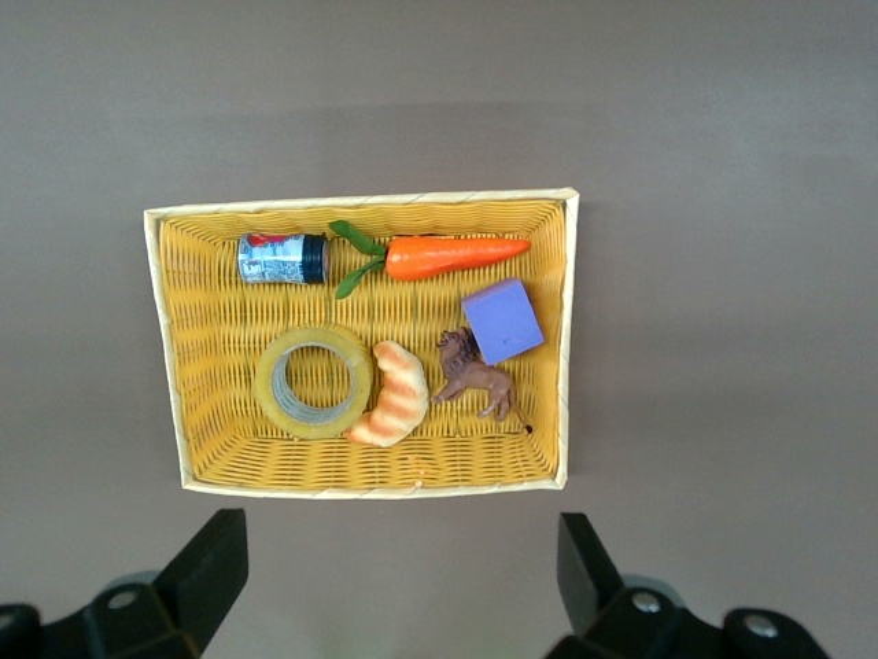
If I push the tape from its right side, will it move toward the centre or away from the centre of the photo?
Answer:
away from the centre
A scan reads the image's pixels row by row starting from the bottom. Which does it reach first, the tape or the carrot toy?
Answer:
the tape
